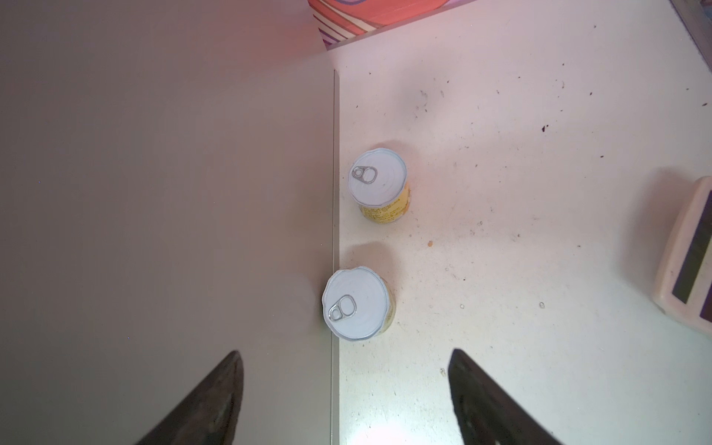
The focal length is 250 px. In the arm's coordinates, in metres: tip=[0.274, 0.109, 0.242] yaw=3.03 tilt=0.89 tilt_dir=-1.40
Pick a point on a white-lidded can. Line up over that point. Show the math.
White-lidded can: at (357, 299)
Going straight down, the gripper lands at: (403, 337)
Gap right in the picture ≈ -0.038 m
Gap up in the picture ≈ 0.038 m
Picture right, in the arm's axes = (cos(yaw), sin(yaw)) = (cos(3.03), sin(3.03)) = (-0.994, 0.111)
Picture up, in the arm's axes = (-sin(yaw), cos(yaw)) = (-0.111, -0.994)
Move = gap right · picture right + gap up · picture up = -0.038 · (-0.994, 0.111) + 0.038 · (-0.111, -0.994) = (0.034, -0.042) m
New position = tip + move = (0.274, 0.109) + (0.034, -0.042) = (0.308, 0.067) m
Length of the move = √(0.034² + (-0.042)²) = 0.054 m
Lined up to begin with (within 0.02 m)? 0.054 ≥ 0.02, so no
